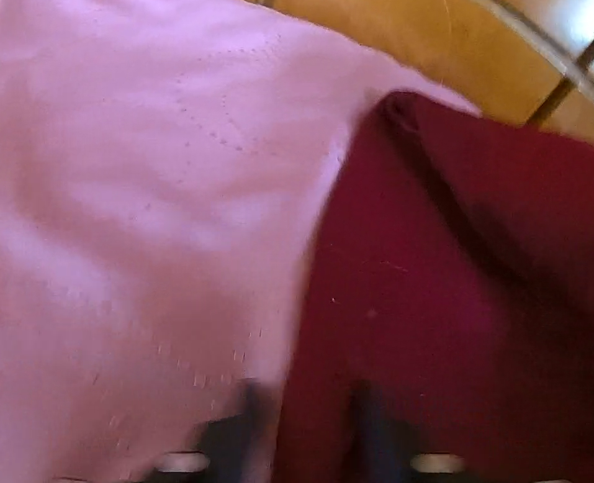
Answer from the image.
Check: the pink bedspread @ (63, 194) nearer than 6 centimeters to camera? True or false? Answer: False.
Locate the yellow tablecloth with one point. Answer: This image doesn't seem to have a yellow tablecloth in it.
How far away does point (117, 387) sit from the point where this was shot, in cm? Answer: The depth of point (117, 387) is 9.8 centimeters.
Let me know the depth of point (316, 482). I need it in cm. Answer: The estimated depth of point (316, 482) from the camera is 9.9 centimeters.
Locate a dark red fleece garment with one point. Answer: (485, 281)
